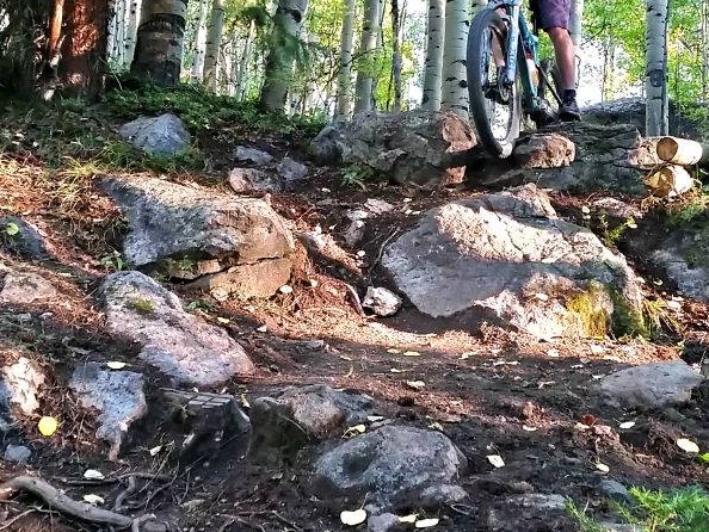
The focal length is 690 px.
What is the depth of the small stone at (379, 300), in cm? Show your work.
Opposite edges: (364, 295), (400, 308)
Physical size: about 26.3 cm
Apparent size = sqrt((400 - 364)^2 + (308 - 295)^2) = 38 px
Distance = focal length * physical size / apparent size = 690 * 26.3 / 38 = 477.6 cm
